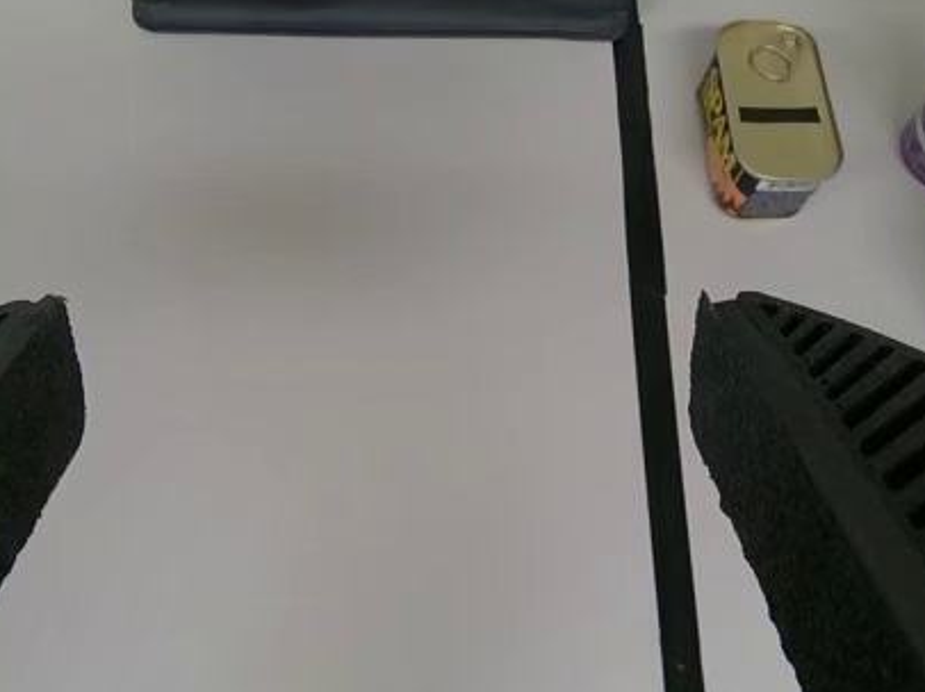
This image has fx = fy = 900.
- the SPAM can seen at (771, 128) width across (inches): 2.5
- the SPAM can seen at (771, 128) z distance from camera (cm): 46.1
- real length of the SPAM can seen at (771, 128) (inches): 4.3
